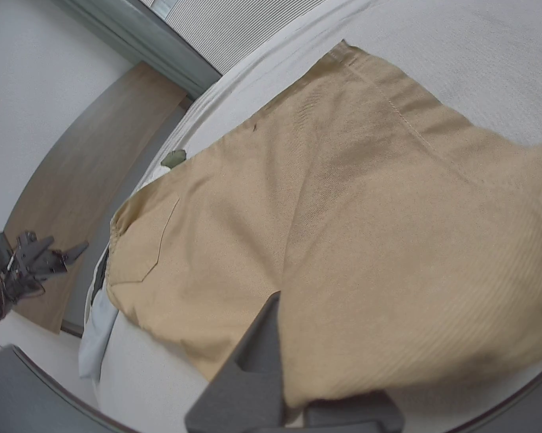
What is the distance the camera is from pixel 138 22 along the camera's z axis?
722mm

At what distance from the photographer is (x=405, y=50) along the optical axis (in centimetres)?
11.4

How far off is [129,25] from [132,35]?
70 millimetres

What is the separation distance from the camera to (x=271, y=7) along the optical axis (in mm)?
710

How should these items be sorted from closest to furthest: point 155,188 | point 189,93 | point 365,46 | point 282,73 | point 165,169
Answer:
point 365,46, point 282,73, point 155,188, point 165,169, point 189,93

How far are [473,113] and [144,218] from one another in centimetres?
40.5

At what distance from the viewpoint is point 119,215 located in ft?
1.112

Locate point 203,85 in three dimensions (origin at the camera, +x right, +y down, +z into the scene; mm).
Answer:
(-447, -802, 1106)

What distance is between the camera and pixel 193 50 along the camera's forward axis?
0.965 meters

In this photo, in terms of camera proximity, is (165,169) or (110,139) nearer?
(165,169)

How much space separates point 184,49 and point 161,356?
1376mm

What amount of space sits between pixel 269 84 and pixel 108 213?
3.101 feet

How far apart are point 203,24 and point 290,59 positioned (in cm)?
106.2

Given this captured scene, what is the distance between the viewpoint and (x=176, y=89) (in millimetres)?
1127

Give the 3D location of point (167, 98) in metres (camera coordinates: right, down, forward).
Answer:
(-0.663, -0.700, 1.079)

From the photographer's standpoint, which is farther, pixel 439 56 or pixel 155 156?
pixel 155 156

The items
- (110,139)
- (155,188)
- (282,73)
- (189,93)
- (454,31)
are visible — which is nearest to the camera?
(454,31)

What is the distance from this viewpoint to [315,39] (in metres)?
0.267

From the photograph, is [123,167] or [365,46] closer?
[365,46]

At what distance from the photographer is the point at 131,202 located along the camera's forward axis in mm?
333

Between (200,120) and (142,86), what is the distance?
86.0 cm

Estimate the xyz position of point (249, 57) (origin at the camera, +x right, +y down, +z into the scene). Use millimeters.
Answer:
(-117, -722, 779)

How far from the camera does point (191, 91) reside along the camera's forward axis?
1.157 m
